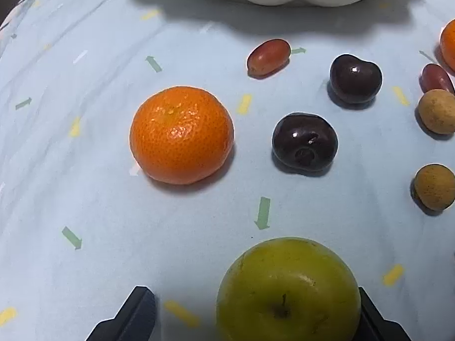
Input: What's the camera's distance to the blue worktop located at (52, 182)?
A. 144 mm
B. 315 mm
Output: A
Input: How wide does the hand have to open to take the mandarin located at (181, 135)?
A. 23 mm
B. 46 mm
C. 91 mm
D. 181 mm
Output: B
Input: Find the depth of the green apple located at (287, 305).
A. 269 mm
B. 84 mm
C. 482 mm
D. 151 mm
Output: B
